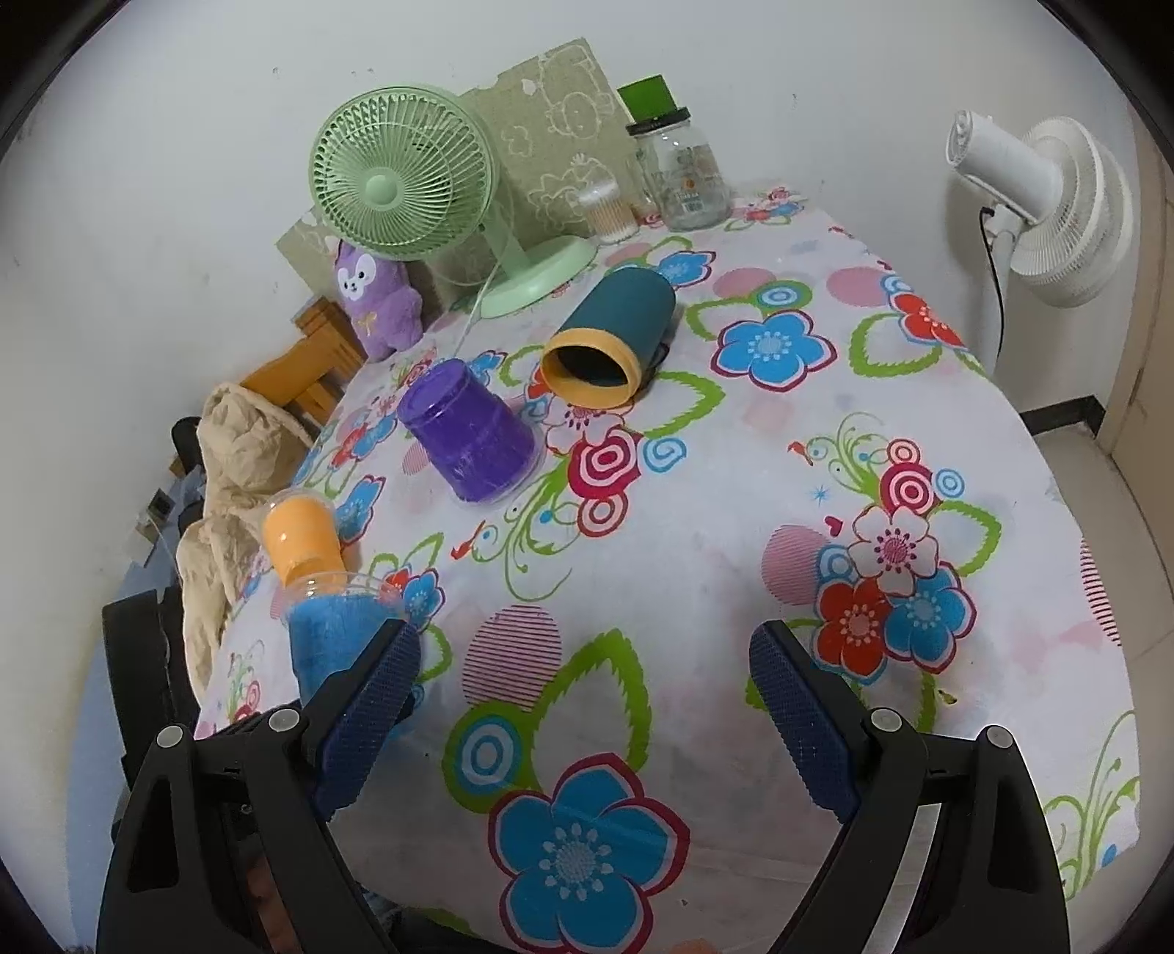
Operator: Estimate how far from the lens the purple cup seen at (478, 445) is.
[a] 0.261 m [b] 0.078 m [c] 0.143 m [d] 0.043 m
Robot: a
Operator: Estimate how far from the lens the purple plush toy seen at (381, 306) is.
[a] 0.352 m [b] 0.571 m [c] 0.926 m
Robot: b
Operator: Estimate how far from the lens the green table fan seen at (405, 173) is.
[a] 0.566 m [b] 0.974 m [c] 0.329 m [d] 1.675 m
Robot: c
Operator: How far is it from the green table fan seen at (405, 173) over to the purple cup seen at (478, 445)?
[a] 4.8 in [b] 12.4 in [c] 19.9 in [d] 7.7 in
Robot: b
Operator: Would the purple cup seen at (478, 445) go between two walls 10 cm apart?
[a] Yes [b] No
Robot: a
